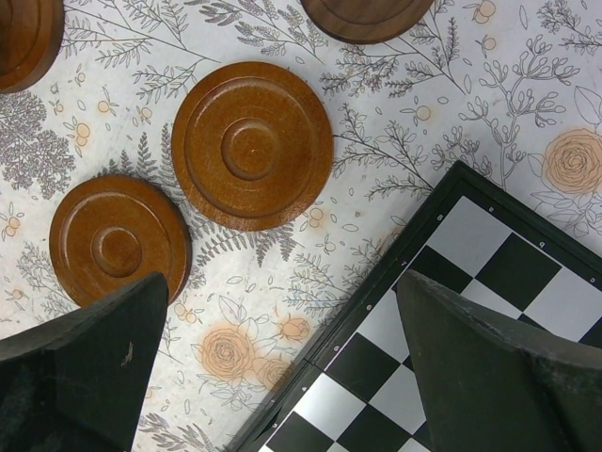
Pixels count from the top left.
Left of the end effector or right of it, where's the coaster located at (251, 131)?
left
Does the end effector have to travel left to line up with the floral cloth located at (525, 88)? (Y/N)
N
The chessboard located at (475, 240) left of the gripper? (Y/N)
N
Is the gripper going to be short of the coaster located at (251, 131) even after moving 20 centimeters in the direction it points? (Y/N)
N
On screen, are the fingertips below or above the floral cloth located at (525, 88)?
below
